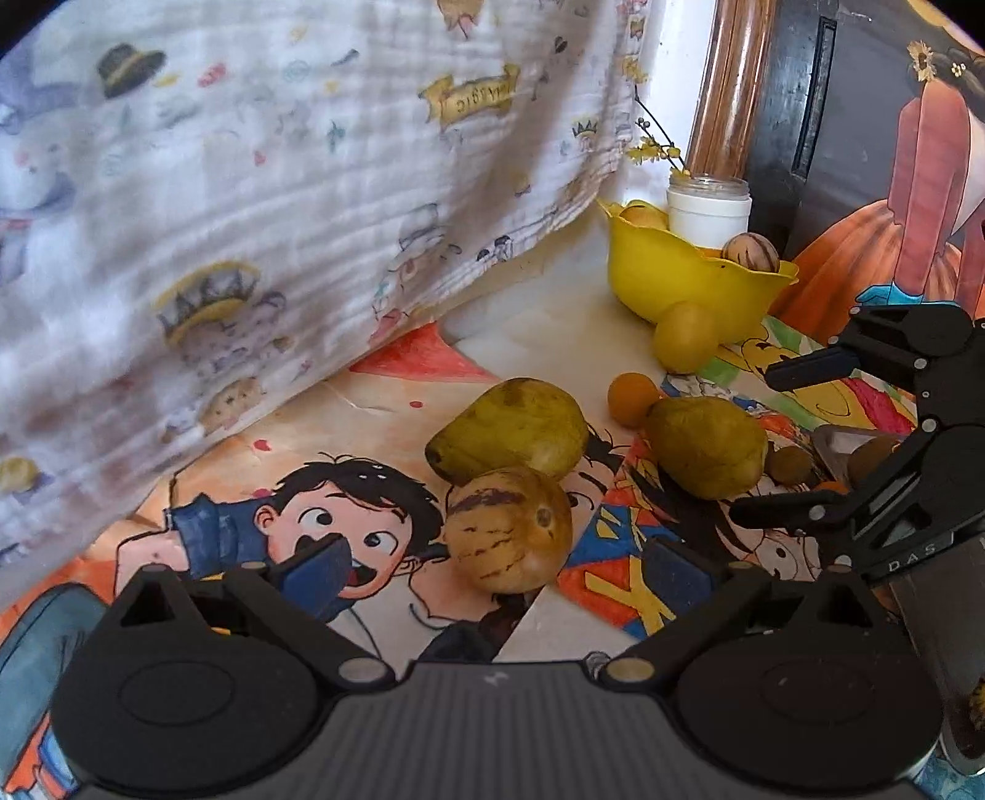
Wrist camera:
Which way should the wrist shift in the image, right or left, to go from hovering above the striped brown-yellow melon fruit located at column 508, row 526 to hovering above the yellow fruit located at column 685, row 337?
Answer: right
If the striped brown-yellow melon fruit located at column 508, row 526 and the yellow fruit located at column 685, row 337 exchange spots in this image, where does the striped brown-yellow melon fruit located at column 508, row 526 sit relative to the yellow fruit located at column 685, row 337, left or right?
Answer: right
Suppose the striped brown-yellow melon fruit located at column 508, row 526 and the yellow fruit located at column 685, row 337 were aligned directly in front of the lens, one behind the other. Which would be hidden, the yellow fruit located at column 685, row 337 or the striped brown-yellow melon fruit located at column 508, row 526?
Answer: the yellow fruit
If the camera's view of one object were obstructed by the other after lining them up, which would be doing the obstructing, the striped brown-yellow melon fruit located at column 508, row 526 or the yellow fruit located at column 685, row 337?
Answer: the striped brown-yellow melon fruit
